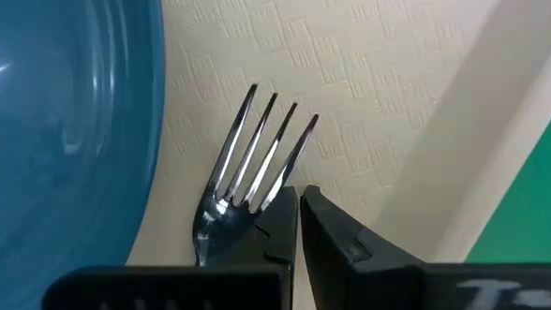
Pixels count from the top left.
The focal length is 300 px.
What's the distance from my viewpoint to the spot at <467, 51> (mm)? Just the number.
104

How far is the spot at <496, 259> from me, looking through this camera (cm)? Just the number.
11.4

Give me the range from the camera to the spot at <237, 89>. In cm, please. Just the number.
10.7

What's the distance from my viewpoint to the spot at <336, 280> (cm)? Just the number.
6.3

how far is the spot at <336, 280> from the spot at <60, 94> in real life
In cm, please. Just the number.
11.6

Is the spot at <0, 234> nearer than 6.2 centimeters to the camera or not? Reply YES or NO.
NO

